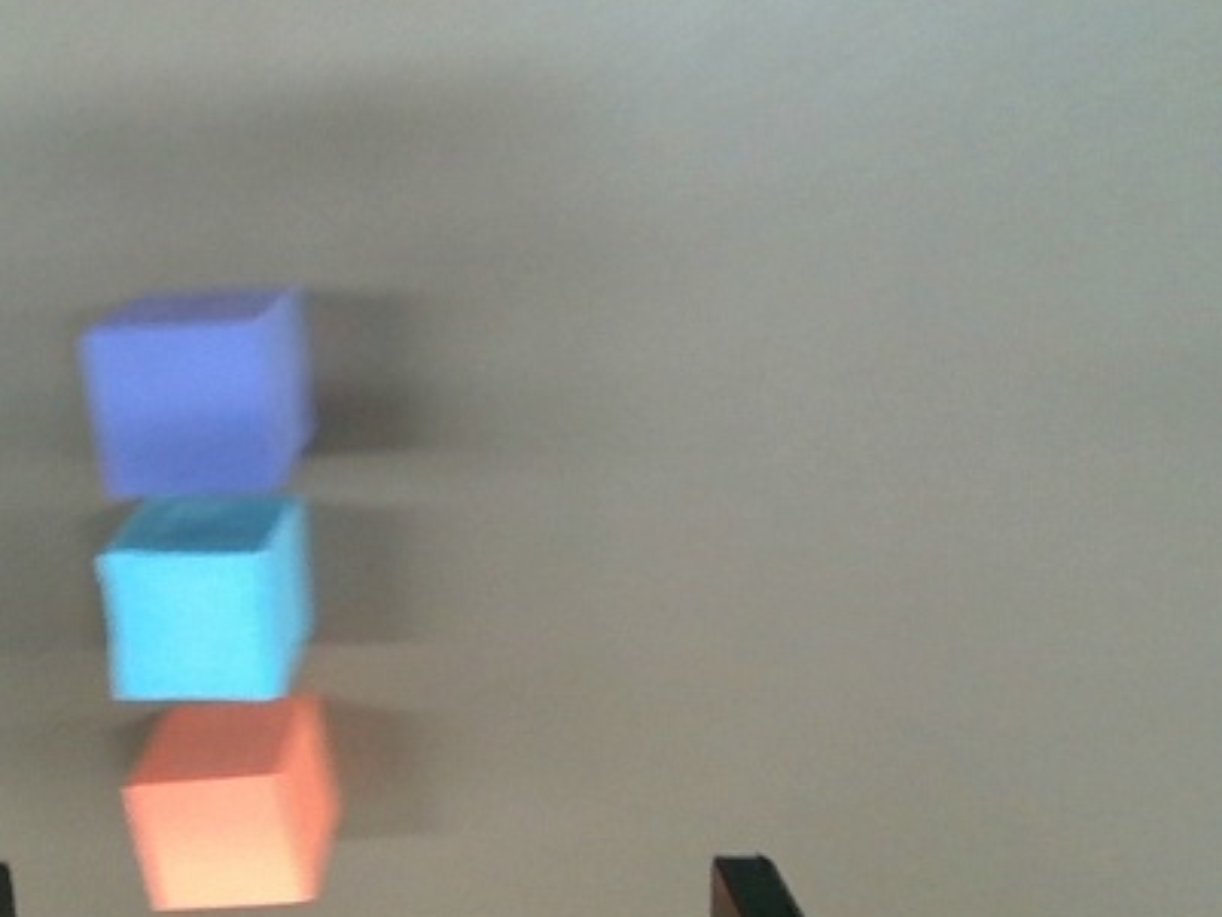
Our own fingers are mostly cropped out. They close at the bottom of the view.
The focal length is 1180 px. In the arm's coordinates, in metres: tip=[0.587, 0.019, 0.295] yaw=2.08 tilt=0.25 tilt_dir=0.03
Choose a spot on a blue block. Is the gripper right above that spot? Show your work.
Blue block: pixel (208, 595)
Going straight down, the gripper lands at: (496, 345)
Gap right in the image ≈ -0.093 m
Gap up in the image ≈ -0.070 m
Image right, in the arm's axes = (cos(yaw), sin(yaw)) = (cos(2.08), sin(2.08)) = (-0.487, 0.873)
Image up, in the arm's axes = (-sin(yaw), cos(yaw)) = (-0.873, -0.487)
Move = gap right × image right + gap up × image up = -0.093 × (-0.487, 0.873) + (-0.070) × (-0.873, -0.487) = (0.106, -0.047) m
Target = tip + move = (0.587, 0.019) + (0.106, -0.047) = (0.693, -0.028) m
Distance to move = √(0.106² + (-0.047)²) = 0.116 m
Lined up (within 0.02 m)? 0.116 ≥ 0.02, so no
